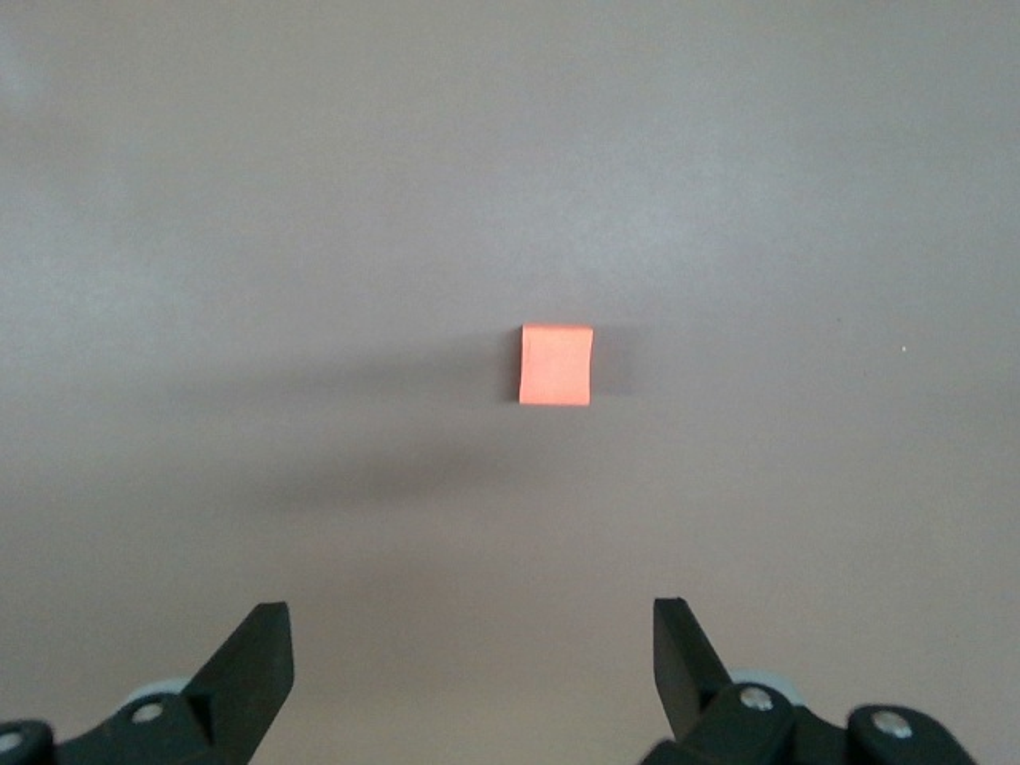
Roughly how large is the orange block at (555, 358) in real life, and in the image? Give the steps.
Actual span ≈ 6.6 cm
Edge pixels: (554, 403), (557, 325)
Span in pixels = sqrt((557 - 554)^2 + (403 - 325)^2) = 78 px
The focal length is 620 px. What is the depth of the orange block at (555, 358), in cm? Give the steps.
Depth = focal length * actual span / span in pixels = 620 * 6.6 / 78 = 52.5 cm
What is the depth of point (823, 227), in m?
0.549
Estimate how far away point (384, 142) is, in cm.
54.9
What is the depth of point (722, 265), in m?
0.557
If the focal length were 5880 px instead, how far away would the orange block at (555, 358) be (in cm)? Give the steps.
Depth = focal length * actual span / span in pixels = 5880 * 6.6 / 78 = 497.5 cm
